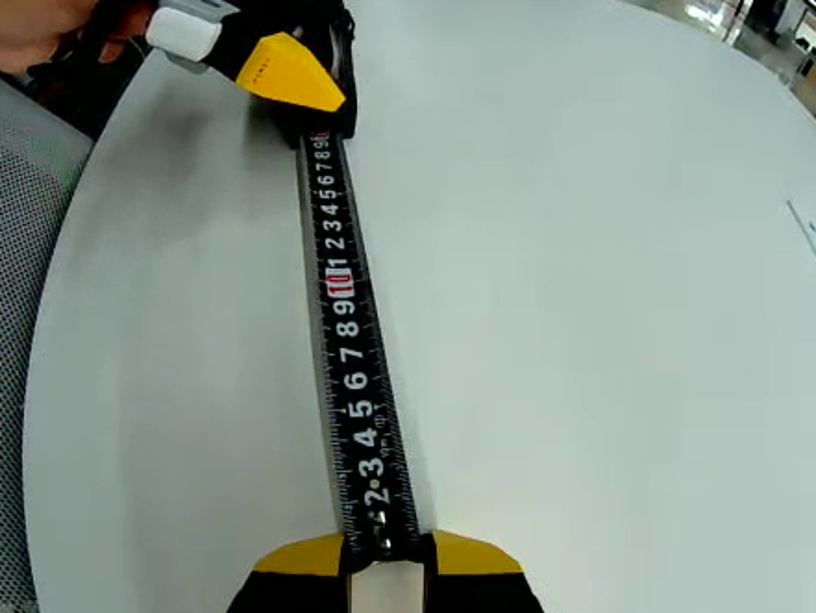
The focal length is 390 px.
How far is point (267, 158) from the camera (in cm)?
19.5
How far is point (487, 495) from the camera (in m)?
0.131
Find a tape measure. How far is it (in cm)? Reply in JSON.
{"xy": [378, 515], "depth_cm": 10.9}
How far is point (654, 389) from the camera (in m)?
0.141
